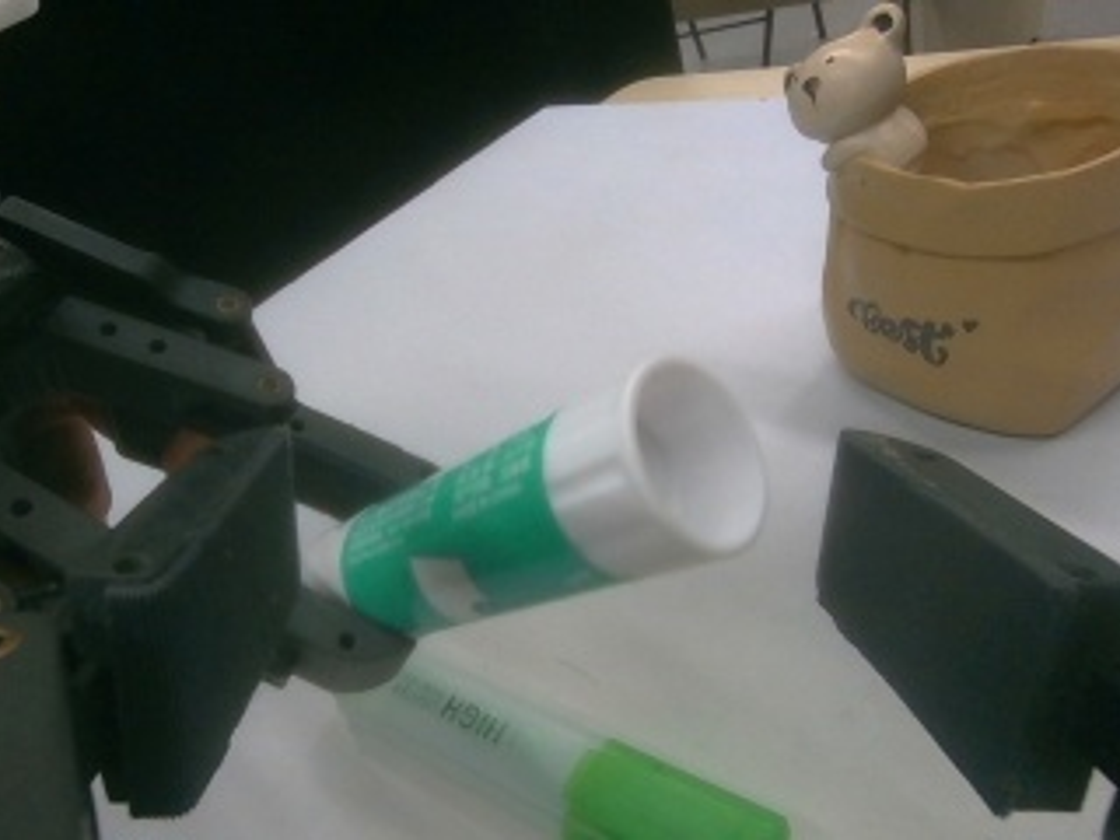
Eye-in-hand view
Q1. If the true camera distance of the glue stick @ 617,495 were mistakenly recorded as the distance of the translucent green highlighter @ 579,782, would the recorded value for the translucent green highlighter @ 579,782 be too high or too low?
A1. too low

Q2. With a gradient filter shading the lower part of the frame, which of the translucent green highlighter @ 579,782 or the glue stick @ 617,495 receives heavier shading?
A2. the translucent green highlighter

